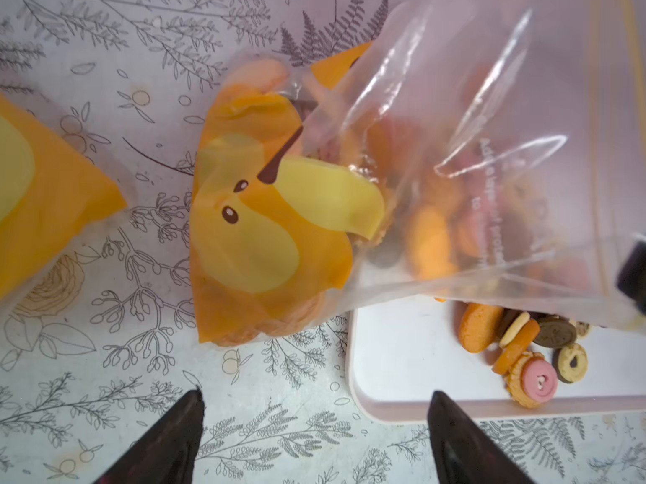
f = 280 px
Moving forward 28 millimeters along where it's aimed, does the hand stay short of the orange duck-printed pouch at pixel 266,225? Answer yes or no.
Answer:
Yes.
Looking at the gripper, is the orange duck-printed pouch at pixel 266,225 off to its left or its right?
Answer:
I'm going with left.
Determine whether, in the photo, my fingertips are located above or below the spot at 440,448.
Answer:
The fingertips appear above the spot at 440,448 in the photo.
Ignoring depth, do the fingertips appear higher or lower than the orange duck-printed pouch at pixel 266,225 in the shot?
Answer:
In the shot, the fingertips appear lower than the orange duck-printed pouch at pixel 266,225.
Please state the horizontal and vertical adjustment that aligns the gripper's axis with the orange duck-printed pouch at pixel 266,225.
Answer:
Shift 20 millimeters left and 44 millimeters up.
